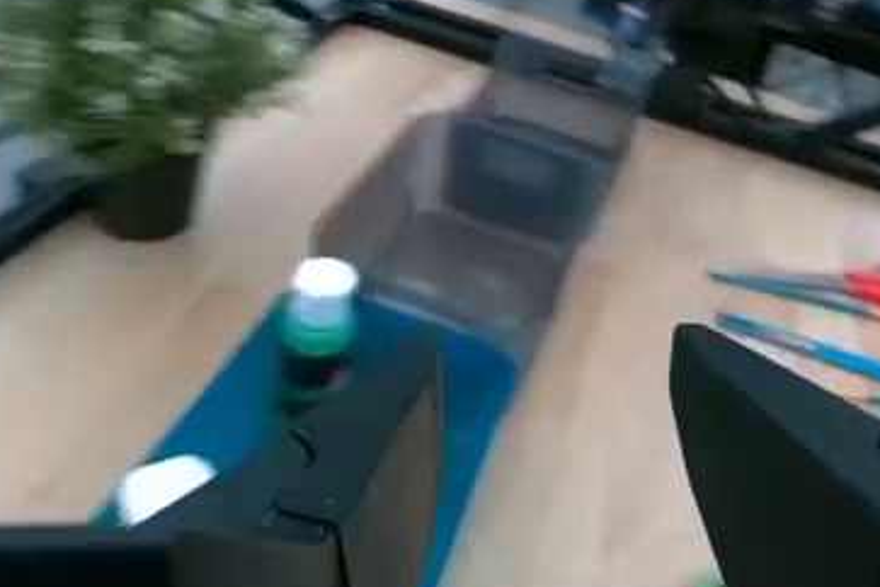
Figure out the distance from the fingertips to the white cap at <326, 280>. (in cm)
26.5 cm
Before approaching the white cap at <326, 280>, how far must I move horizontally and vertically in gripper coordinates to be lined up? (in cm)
left: 8.2 cm and down: 9.6 cm
